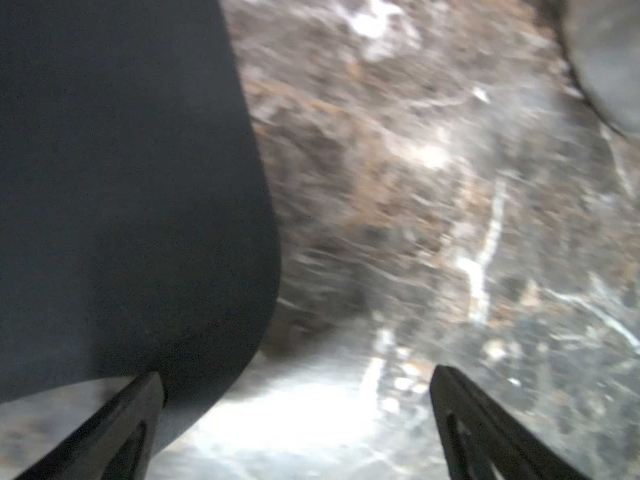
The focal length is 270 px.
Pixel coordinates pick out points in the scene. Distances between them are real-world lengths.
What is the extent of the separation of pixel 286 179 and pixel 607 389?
0.228 meters

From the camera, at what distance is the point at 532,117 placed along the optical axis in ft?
0.501

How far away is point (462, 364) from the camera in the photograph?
0.142 meters

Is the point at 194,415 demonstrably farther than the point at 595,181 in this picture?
No

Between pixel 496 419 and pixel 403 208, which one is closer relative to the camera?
pixel 496 419

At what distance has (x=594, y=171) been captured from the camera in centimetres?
17.2

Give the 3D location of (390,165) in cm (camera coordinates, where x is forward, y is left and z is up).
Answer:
(12.3, -3.0, 3.1)

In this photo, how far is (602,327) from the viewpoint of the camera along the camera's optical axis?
0.591 ft

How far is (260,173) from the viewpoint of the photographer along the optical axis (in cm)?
10.2

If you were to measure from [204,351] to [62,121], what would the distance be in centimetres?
8.7

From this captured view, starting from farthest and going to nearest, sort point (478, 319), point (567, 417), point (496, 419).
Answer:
point (567, 417) > point (478, 319) > point (496, 419)

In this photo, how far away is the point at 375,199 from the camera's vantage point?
12.1 centimetres

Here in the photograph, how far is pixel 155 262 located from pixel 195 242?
0.015 meters

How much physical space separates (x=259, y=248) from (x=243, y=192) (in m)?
0.021

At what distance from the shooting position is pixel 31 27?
72mm

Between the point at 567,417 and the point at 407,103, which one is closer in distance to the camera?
the point at 407,103

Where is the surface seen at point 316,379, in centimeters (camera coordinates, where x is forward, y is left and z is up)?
(11.3, 0.2, -5.4)

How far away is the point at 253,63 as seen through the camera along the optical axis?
0.099 m

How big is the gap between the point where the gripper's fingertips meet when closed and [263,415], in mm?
23

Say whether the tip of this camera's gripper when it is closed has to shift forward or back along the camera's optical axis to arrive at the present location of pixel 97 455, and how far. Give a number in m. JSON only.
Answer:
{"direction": "back", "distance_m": 0.034}

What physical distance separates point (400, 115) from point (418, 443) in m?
0.142

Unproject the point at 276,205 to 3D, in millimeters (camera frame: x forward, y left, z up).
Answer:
(104, 18, 13)

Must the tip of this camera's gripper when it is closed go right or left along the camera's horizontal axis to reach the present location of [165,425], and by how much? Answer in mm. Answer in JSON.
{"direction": "left", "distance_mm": 45}

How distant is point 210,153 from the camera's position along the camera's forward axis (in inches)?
3.72

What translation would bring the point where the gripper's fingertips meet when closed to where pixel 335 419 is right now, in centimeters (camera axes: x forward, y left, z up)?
(2.2, -1.7, -2.3)

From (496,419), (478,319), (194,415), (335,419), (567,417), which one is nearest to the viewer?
(496,419)

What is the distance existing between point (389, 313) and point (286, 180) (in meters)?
0.072
